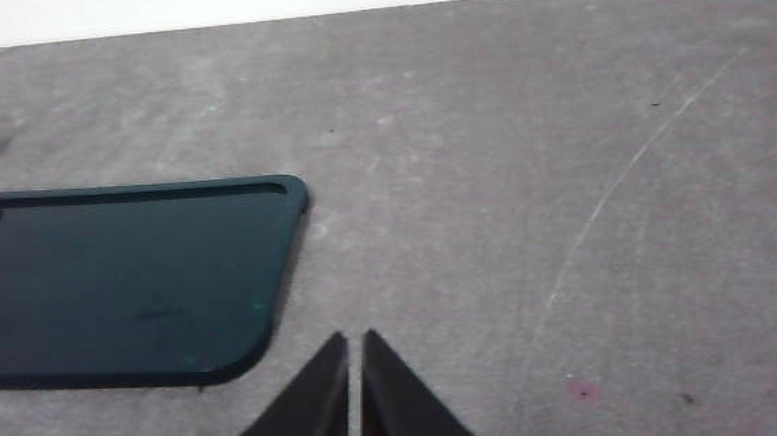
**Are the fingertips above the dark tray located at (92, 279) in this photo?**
No

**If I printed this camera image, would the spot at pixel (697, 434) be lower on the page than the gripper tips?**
Yes

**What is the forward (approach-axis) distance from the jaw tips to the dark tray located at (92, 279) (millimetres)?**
Approximately 204 millimetres

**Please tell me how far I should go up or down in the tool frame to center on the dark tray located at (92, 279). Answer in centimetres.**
Down 9.3 centimetres

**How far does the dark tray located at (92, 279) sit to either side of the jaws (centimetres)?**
Left 14.3 centimetres

